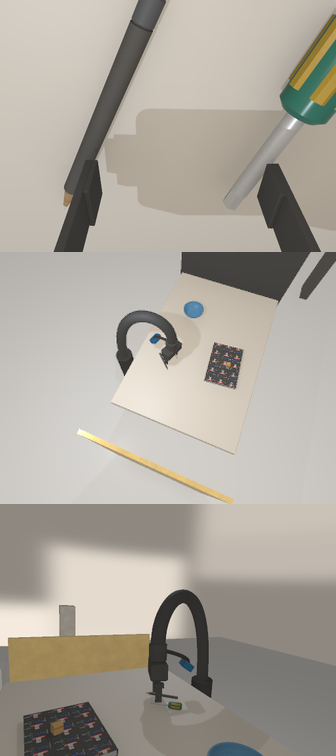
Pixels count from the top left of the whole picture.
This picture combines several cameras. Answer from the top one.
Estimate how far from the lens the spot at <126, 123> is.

That's 5.3 inches.

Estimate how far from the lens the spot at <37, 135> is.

That's 5.4 inches.

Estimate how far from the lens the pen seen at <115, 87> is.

That's 4.5 inches.

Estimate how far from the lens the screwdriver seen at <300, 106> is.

That's 4.3 inches.

